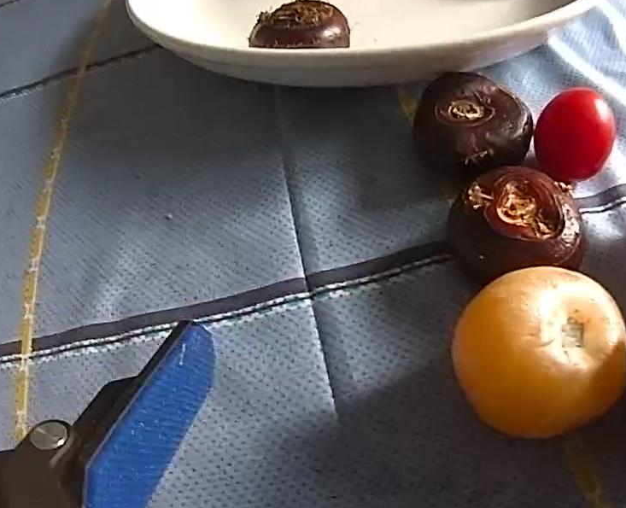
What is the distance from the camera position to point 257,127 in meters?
0.205

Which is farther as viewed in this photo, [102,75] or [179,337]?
[102,75]

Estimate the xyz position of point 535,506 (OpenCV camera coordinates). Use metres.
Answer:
(0.050, 0.064, 0.110)

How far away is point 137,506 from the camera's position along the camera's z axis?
8.2 cm

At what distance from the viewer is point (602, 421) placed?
118 mm

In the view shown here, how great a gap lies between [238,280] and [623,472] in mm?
125

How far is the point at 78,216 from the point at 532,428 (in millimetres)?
175

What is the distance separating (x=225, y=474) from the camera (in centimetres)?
13.1

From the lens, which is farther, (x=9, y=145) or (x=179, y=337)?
(x=9, y=145)

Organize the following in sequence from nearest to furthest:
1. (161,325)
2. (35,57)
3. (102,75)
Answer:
(161,325) < (102,75) < (35,57)

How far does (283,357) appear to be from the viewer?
14.8 cm

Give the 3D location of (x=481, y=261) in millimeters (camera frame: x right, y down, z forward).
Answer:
(46, 3, 138)

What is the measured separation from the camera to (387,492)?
12.1cm

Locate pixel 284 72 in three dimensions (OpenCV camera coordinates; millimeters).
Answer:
(-11, -62, 175)

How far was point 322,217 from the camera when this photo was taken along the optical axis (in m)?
0.174

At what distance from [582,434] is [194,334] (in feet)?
0.322

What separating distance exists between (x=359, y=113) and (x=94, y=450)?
0.529 ft

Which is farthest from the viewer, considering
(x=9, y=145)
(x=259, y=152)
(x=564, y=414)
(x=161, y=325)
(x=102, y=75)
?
(x=102, y=75)

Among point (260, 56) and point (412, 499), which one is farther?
point (260, 56)

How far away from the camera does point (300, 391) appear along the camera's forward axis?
14.1cm

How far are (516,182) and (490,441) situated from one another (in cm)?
7.4

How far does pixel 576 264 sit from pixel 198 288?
0.378 feet

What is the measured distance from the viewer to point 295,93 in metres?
0.214
